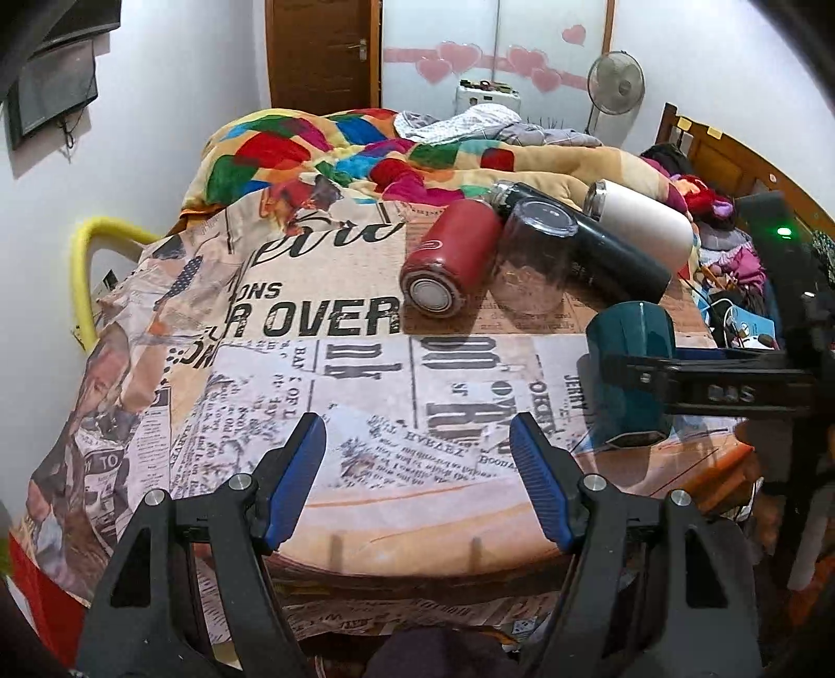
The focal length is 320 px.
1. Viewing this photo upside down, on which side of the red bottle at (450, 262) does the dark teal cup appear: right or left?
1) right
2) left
2
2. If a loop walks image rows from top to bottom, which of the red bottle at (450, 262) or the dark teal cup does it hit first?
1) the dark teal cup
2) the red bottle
2
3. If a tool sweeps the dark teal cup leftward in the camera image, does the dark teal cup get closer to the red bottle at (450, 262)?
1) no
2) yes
2
